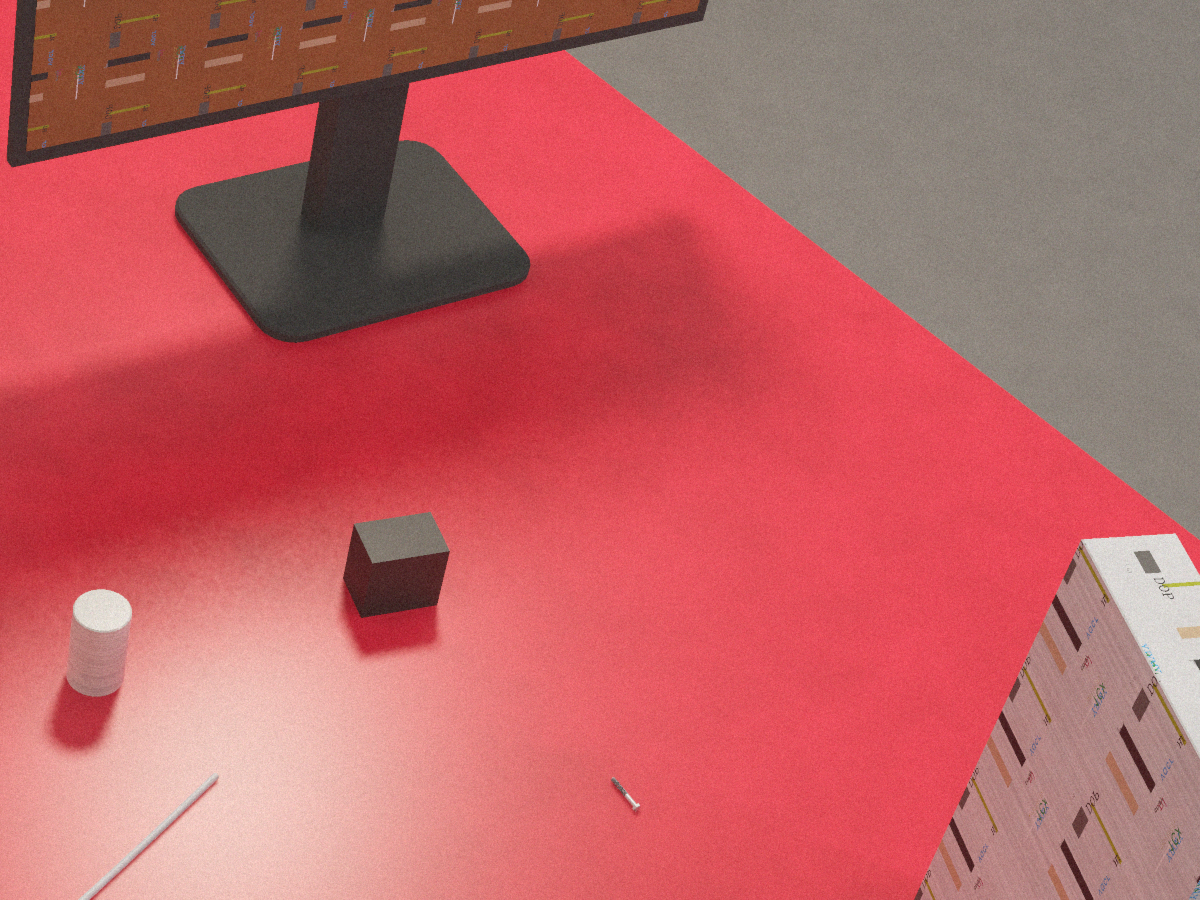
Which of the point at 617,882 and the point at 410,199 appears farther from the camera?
the point at 410,199

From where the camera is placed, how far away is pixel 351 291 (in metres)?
1.856

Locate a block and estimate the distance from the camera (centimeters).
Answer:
(395, 564), 162.3 centimeters

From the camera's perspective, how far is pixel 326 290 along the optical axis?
1851mm

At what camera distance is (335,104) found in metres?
1.821

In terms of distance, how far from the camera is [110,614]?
1.530 meters

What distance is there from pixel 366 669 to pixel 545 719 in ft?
0.372

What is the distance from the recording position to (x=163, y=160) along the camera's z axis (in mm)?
1935

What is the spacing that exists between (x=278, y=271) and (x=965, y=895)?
67.8 centimetres

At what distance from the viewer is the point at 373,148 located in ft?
6.119

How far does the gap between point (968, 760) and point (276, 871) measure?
44.9cm

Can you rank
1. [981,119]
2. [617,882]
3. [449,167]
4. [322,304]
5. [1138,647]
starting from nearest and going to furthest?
[1138,647]
[617,882]
[322,304]
[449,167]
[981,119]

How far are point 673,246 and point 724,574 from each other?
13.35 inches

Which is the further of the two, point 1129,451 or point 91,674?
point 1129,451

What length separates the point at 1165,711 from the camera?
50.44 inches

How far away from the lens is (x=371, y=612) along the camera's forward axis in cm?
164.7

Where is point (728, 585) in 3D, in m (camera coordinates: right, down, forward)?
(0.084, 0.089, 1.734)

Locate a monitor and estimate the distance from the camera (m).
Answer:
[353,192], 1.884 m

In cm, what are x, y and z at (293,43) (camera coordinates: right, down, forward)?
(-20.1, -26.6, 173.8)
